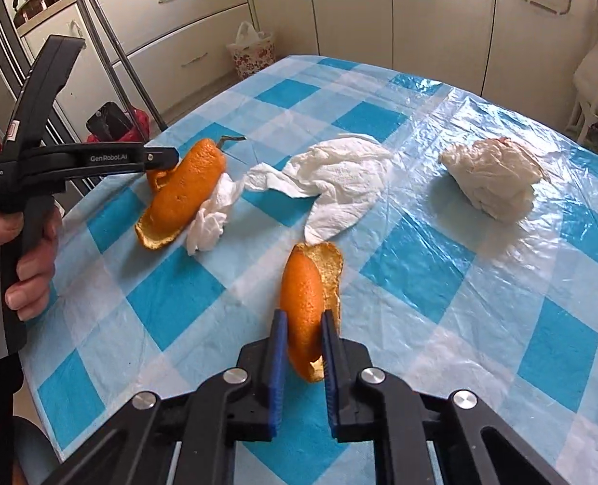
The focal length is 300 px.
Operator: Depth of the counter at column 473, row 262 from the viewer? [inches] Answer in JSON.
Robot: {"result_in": 6.3}
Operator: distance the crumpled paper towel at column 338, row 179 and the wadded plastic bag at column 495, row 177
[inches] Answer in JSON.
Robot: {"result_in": 4.2}
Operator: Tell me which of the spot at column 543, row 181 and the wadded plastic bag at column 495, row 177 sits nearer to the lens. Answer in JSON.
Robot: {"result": "wadded plastic bag at column 495, row 177"}
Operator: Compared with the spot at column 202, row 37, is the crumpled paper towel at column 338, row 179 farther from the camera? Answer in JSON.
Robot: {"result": false}
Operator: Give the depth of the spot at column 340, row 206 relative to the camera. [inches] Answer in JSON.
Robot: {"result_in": 7.7}
